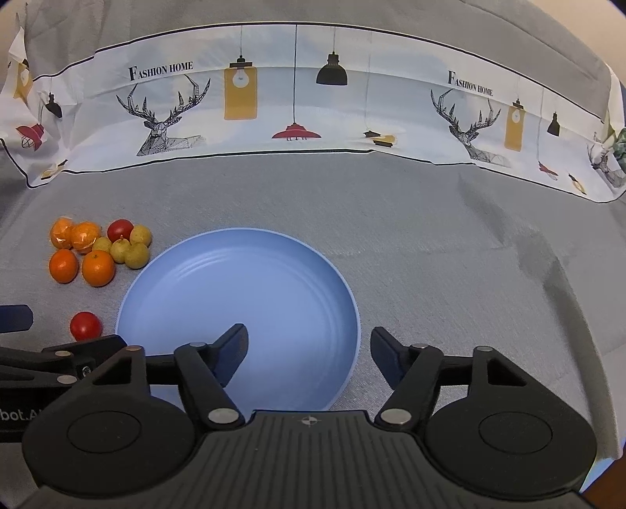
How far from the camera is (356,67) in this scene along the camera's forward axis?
1.458 feet

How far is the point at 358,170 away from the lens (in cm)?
39.8

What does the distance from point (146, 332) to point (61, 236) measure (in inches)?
7.10

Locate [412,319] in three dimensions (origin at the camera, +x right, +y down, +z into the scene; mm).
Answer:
(94, 52, 255)

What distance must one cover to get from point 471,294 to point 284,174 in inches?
10.87

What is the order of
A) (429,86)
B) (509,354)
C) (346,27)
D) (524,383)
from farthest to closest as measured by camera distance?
(429,86)
(346,27)
(509,354)
(524,383)

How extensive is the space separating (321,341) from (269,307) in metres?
0.054

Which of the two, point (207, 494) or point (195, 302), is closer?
point (207, 494)

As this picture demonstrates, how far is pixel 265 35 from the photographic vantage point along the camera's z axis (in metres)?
0.396

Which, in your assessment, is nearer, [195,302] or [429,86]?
[195,302]

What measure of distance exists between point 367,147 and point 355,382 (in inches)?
14.07

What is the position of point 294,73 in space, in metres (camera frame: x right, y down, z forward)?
(-0.029, -0.341, 0.448)

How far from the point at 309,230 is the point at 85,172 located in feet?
1.298

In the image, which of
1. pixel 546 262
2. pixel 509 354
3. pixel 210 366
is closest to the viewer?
pixel 210 366

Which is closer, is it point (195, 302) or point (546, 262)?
point (195, 302)

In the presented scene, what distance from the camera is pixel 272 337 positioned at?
230 mm

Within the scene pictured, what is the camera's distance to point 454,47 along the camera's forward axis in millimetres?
413

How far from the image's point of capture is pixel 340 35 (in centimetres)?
40.5

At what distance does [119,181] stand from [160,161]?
0.070 meters

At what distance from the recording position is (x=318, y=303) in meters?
0.251

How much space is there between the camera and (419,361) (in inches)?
3.31

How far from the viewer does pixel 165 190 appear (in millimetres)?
348

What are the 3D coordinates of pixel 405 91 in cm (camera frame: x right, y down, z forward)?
(18.4, -33.1, 47.5)
